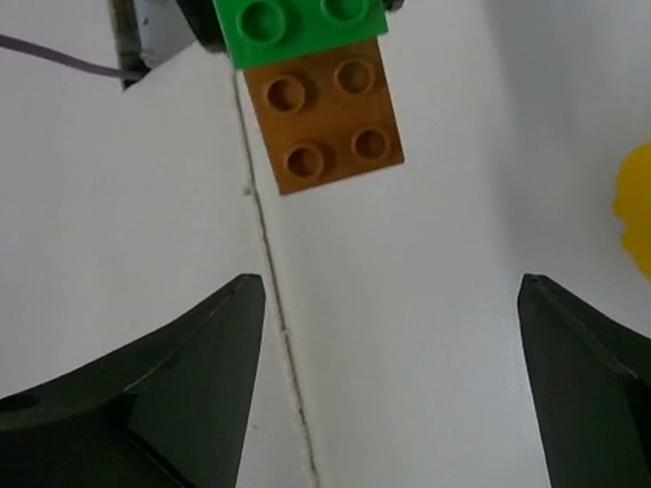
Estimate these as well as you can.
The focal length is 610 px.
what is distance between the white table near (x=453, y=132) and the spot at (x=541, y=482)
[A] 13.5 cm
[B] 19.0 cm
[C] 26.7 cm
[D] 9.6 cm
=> B
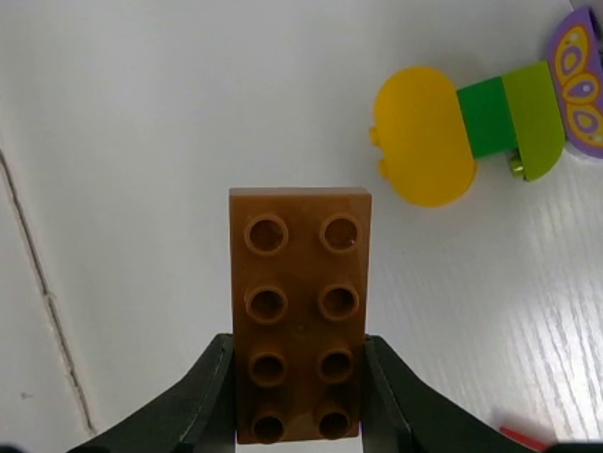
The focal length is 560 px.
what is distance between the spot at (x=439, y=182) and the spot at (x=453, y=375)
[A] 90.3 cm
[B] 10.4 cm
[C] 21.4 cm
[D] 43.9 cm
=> B
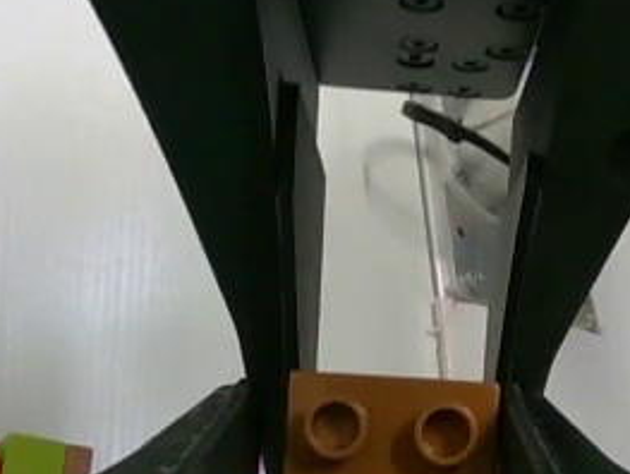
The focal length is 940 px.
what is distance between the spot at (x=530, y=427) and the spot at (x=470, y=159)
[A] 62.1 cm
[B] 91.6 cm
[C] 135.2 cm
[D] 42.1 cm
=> D
